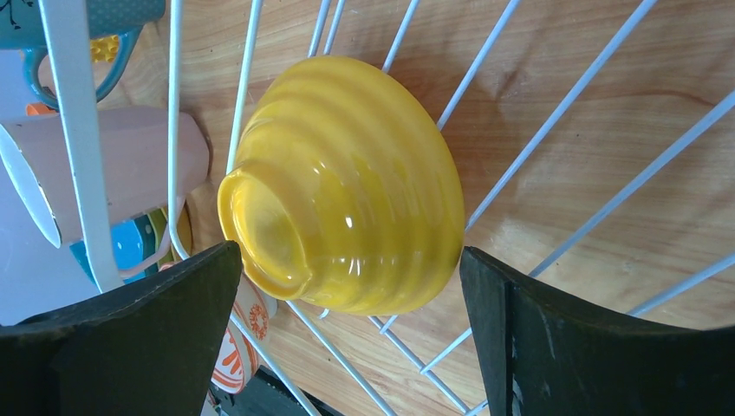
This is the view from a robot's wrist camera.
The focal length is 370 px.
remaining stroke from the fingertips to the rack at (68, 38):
2.6 cm
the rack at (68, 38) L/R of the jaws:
left
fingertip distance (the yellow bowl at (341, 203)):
3.0 cm
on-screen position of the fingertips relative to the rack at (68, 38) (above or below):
below
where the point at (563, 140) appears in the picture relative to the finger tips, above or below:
above
